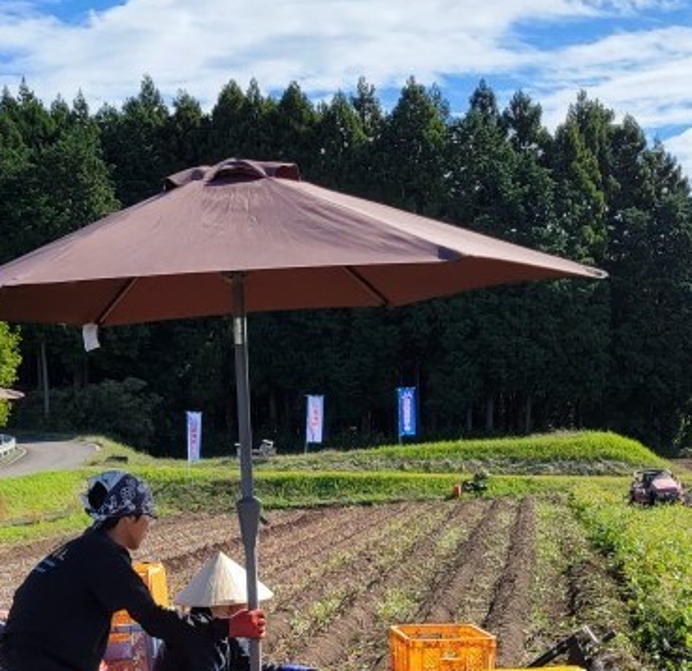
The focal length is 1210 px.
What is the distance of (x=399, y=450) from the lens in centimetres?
3975

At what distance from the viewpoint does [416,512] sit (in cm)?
2632

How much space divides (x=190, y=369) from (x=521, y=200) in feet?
49.9

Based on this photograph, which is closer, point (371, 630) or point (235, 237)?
point (235, 237)

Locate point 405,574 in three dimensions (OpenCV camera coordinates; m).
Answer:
(0.81, 3.25, 16.40)

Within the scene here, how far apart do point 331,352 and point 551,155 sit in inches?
523

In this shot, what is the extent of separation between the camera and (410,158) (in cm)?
5323

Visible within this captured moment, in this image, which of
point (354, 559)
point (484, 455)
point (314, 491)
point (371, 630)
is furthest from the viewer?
point (484, 455)

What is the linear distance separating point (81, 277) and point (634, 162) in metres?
53.8

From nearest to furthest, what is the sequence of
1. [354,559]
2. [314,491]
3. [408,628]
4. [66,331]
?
[408,628] < [354,559] < [314,491] < [66,331]

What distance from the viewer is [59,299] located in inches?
217

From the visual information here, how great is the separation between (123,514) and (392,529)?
1827 centimetres

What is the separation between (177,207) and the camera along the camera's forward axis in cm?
457

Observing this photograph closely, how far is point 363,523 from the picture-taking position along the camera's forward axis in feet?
79.3

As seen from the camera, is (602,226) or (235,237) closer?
(235,237)

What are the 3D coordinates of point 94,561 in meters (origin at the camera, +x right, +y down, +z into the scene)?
(-0.92, 0.82, 4.32)

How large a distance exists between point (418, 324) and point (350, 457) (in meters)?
11.4

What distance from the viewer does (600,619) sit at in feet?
38.8

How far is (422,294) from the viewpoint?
607 centimetres

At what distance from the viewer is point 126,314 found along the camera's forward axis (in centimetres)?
604

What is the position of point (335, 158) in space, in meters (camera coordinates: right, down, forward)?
(-0.52, -7.80, 54.91)

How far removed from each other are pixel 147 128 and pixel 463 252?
57.1 m

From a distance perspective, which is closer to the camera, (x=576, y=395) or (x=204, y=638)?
(x=204, y=638)
